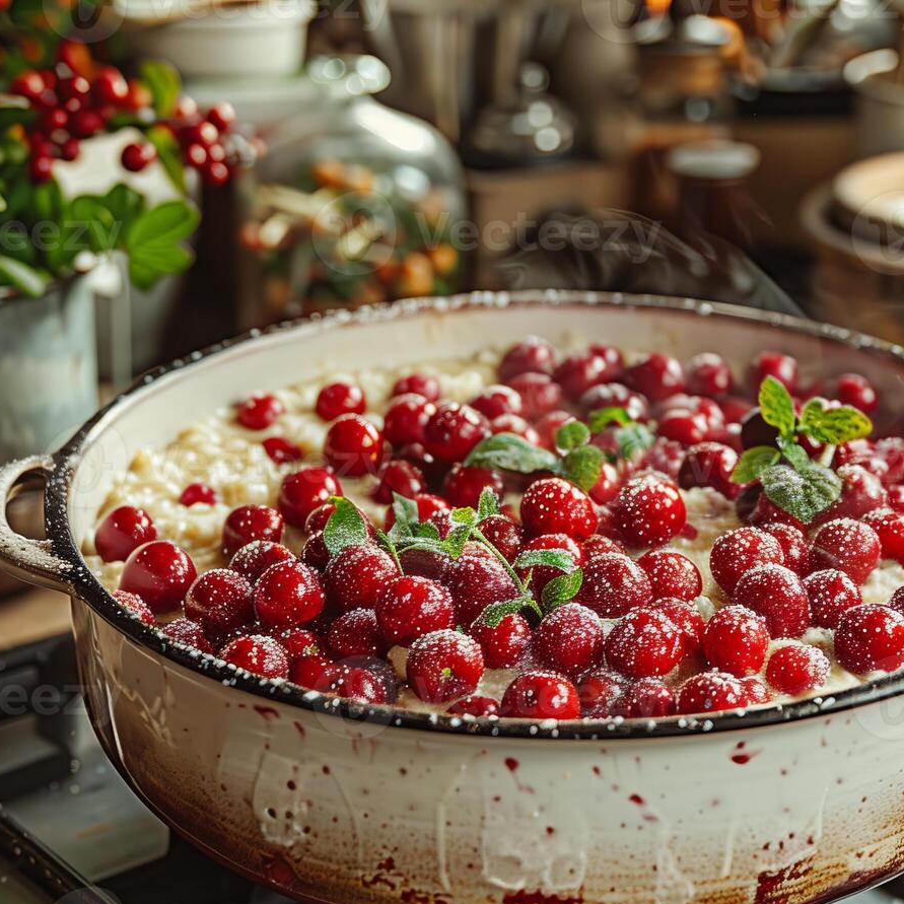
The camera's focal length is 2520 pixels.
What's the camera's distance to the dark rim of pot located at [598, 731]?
662 mm
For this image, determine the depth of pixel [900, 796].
700 mm
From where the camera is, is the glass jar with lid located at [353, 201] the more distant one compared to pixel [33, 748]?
yes
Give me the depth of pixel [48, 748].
941 mm
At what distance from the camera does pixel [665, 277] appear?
1185 mm
